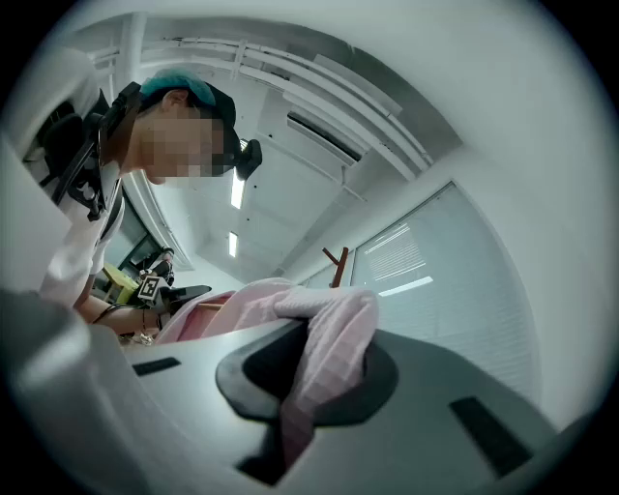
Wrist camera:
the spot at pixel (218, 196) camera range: 2.87 metres.
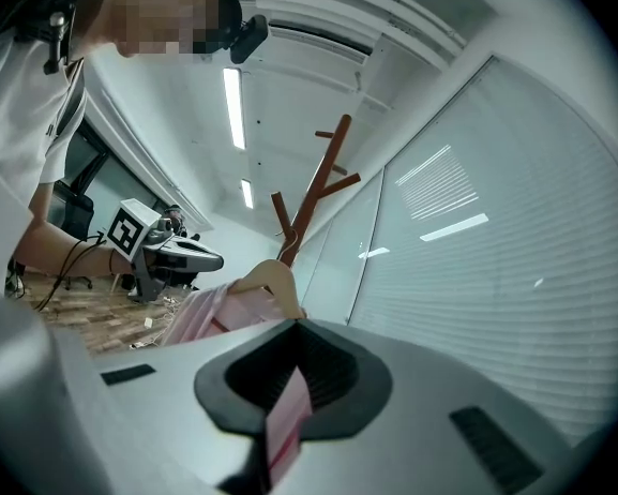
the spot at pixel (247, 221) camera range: 4.63 metres.
